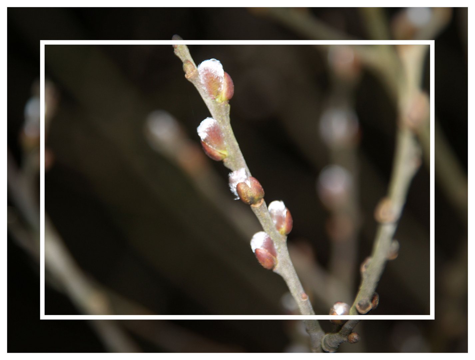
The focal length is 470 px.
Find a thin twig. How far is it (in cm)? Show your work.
Position in the image: (261, 207)
Opposite edges: (178, 38), (320, 335)
Span in the image = sqrt((320 - 178)^2 + (335 - 38)^2) = 329 px
Actual span: about 7.5 cm
Depth = focal length * actual span / span in the image = 470 * 7.5 / 329 = 10.7 cm
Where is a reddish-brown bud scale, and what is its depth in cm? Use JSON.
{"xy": [212, 139], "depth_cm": 10.5}
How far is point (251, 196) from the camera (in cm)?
10.6
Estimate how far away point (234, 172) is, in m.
0.107
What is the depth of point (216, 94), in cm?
10.6
